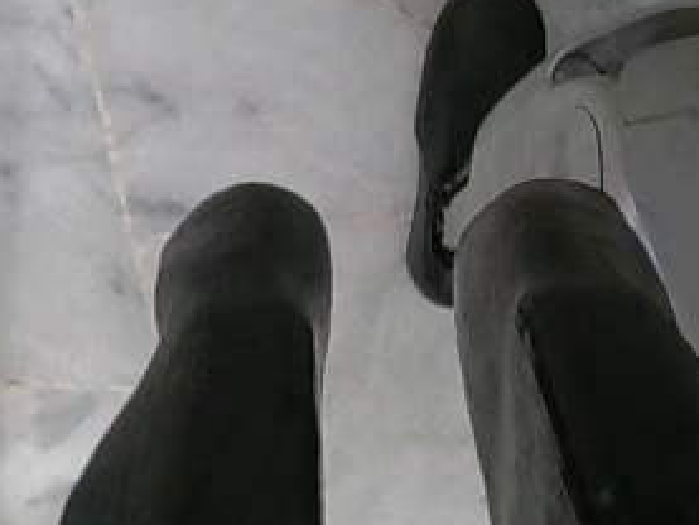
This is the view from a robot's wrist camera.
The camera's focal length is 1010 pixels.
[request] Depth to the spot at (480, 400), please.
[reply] The photo places the spot at (480, 400) at a depth of 8.9 cm.
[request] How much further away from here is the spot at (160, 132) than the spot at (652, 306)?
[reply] The spot at (160, 132) is farther from the camera than the spot at (652, 306) by 52.1 cm.
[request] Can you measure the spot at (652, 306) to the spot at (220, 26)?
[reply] distance from the spot at (652, 306) to the spot at (220, 26) is roughly 53.2 cm
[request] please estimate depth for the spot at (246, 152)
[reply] From where the picture was taken, the spot at (246, 152) is about 60.4 cm away.
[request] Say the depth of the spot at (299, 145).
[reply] The spot at (299, 145) is at a depth of 60.3 cm.
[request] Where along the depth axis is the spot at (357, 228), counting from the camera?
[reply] From the lens, the spot at (357, 228) is about 62.0 cm away.
